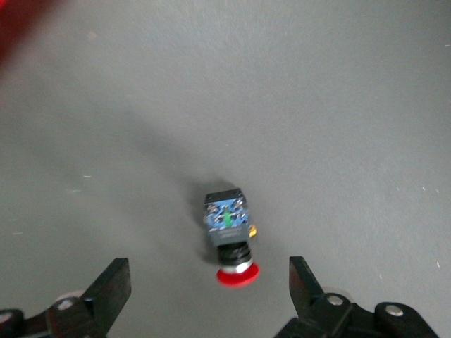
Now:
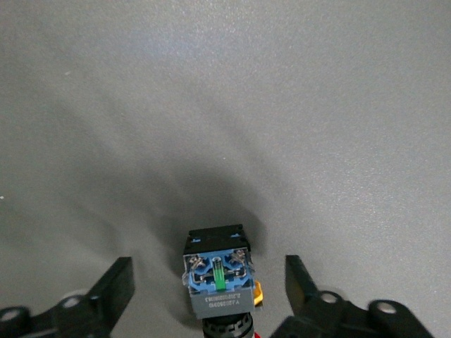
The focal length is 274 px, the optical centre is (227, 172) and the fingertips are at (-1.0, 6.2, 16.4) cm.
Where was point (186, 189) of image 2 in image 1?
[202, 165]
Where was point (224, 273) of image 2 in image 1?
[230, 215]
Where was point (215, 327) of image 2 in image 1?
[226, 251]
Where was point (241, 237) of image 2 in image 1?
[241, 194]
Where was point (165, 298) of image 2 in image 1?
[191, 241]
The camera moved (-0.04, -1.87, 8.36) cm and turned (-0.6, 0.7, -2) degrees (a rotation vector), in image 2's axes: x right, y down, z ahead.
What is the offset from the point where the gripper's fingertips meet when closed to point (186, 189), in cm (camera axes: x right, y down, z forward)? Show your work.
In image 1: (202, 165)
Lens distortion: small
Corrected for the turn = (202, 165) rotated by (0.6, -0.7, 2) degrees = (199, 161)
Parallax in y = 161 - 189 = -28 px
Pixels from centre = 161 - 172 = -11 px
Depth = (focal length * move down - pixels from centre * move ahead) / parallax = (274 * (-1.87) - (-11) * 8.36) / (-28) = (-512.38 - (-91.96)) / (-28) = -420.42 / (-28) = 15.0 cm
Right of the camera = (x - centre x) * depth / focal length = (186 - 227) * 15.0 / 274 = -2.2 cm
Down from the camera = (y - centre y) * depth / focal length = (189 - 172) * 15.0 / 274 = 0.9 cm
From the fingertips = (right, down, depth) - fingertips = (-2.2, 0.9, 15.0) - (-1.0, 6.2, 16.4) = (-1.2, -5.3, -1.4) cm
Between the fingers? no
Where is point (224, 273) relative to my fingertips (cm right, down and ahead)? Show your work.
In image 1: (230, 215)
Lens distortion: small
Corrected for the turn = (230, 215) rotated by (0.6, -0.7, 2) degrees = (225, 212)
Parallax in y = 212 - 273 = -61 px
Pixels from centre = 212 - 172 = 40 px
Depth = (focal length * move down - pixels from centre * move ahead) / parallax = (274 * (-1.87) - 40 * 8.36) / (-61) = (-512.38 - 334.4) / (-61) = -846.78 / (-61) = 13.9 cm
Right of the camera = (x - centre x) * depth / focal length = (224 - 227) * 13.9 / 274 = -0.2 cm
Down from the camera = (y - centre y) * depth / focal length = (273 - 172) * 13.9 / 274 = 5.1 cm
From the fingertips = (right, down, depth) - fingertips = (-0.2, 5.1, 13.9) - (-1.0, 6.2, 16.4) = (0.8, -1.1, -2.5) cm
Between the fingers? maybe
